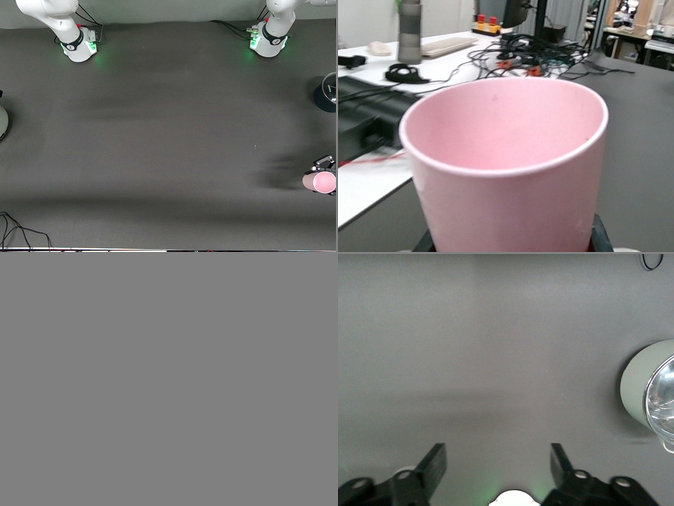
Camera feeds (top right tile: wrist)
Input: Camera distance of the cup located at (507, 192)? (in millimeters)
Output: It's 88 mm away.
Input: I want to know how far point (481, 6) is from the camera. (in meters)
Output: 2.60 m, roughly.
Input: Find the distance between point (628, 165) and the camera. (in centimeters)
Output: It's roughly 64 cm from the lens.
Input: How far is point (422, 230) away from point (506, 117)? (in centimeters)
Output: 33 cm
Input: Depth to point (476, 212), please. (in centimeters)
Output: Approximately 9 cm.
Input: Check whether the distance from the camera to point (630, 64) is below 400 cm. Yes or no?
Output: yes
